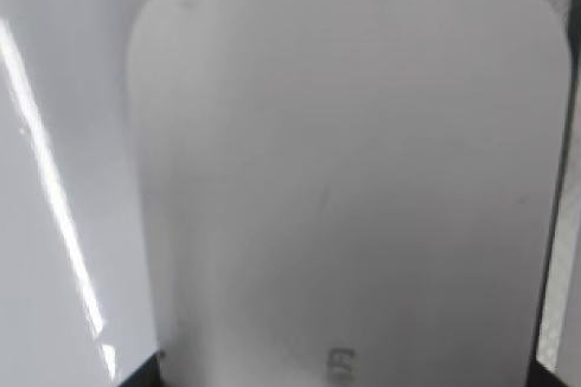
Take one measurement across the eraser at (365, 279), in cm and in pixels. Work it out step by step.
True size ~ 6.1 cm
Opposite edges: (171, 279), (541, 279)
Apparent size = 541 - 171 = 370 px
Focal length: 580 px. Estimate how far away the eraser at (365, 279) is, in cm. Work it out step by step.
Depth = focal length * true size / apparent size = 580 * 6.1 / 370 = 9.6 cm
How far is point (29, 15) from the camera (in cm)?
12.4
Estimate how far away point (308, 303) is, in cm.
9.8
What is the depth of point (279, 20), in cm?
8.1
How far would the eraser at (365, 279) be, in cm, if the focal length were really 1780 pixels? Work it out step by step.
Depth = focal length * true size / apparent size = 1780 * 6.1 / 370 = 29.3 cm
